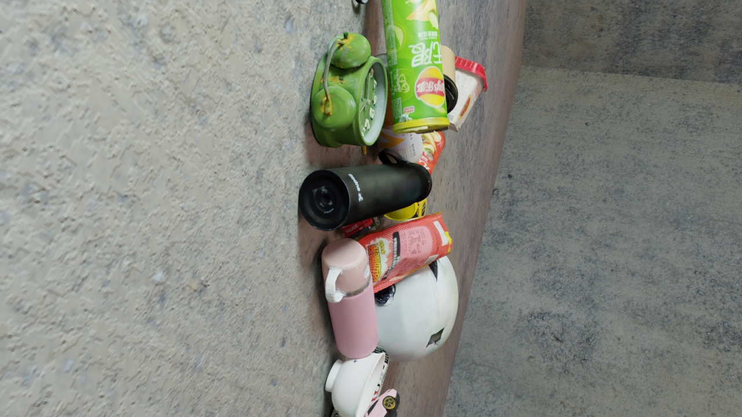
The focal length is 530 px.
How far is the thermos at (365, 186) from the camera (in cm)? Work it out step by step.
Edges: (299, 210), (427, 170)
Actual size across the line of sight ≈ 17.3 cm
Apparent size = sqrt((427 - 299)^2 + (210 - 170)^2) = 134 px
Distance = focal length * actual size / apparent size = 530 * 17.3 / 134 = 68.4 cm
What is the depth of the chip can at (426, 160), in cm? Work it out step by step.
Edges: (441, 131), (401, 221)
Actual size across the line of sight ≈ 17.3 cm
Apparent size = sqrt((441 - 401)^2 + (221 - 131)^2) = 98 px
Distance = focal length * actual size / apparent size = 530 * 17.3 / 98 = 93.6 cm
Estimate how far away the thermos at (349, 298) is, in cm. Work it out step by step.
Edges: (342, 238), (358, 359)
Actual size across the line of sight ≈ 16.7 cm
Apparent size = sqrt((358 - 342)^2 + (359 - 238)^2) = 122 px
Distance = focal length * actual size / apparent size = 530 * 16.7 / 122 = 72.5 cm
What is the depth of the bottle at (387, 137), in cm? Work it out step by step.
Edges: (375, 56), (420, 157)
Actual size across the line of sight ≈ 16.1 cm
Apparent size = sqrt((420 - 375)^2 + (157 - 56)^2) = 111 px
Distance = focal length * actual size / apparent size = 530 * 16.1 / 111 = 76.9 cm
